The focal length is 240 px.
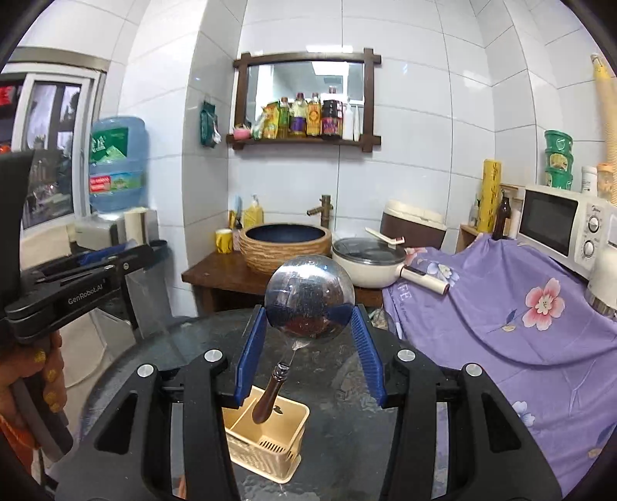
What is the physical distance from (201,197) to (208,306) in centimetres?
48.5

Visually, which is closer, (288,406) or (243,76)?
(288,406)

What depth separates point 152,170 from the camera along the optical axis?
82.5 cm

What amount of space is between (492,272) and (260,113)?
130.6 centimetres

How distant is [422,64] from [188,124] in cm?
119.5

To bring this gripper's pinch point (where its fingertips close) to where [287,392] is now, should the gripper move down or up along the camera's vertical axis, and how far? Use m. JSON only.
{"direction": "down", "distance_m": 0.243}

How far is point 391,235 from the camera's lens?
3.074 ft

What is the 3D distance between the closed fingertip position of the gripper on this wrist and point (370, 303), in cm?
70.9

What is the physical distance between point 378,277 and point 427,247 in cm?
30.5

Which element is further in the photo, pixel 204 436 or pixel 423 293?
pixel 423 293

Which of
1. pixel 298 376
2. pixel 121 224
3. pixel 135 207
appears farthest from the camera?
pixel 135 207

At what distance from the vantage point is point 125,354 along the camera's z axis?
408 mm

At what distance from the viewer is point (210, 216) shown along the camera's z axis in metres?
1.085

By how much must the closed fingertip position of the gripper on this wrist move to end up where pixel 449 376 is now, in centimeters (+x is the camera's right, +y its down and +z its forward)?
(5.0, 1.0, -6.4)

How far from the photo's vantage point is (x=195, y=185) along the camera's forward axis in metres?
0.923

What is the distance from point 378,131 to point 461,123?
0.484m

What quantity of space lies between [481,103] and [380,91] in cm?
60.5

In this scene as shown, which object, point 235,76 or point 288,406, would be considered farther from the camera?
point 235,76

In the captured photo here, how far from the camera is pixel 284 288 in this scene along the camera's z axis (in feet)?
0.382

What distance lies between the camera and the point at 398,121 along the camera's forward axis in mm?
997

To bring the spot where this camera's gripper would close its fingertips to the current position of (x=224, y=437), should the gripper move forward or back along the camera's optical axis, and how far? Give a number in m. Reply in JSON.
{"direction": "back", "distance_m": 0.085}

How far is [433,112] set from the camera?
0.945m

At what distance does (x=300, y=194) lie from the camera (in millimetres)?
1179

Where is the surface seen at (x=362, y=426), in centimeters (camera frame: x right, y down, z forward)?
(9.4, 30.9, 32.1)

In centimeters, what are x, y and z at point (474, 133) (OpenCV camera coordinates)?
(88.8, -61.8, 93.0)

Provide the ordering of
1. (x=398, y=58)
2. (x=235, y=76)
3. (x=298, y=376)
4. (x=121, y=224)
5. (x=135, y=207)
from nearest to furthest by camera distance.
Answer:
(x=298, y=376)
(x=121, y=224)
(x=135, y=207)
(x=398, y=58)
(x=235, y=76)

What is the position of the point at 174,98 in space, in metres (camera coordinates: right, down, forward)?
(-0.555, -0.622, 0.720)
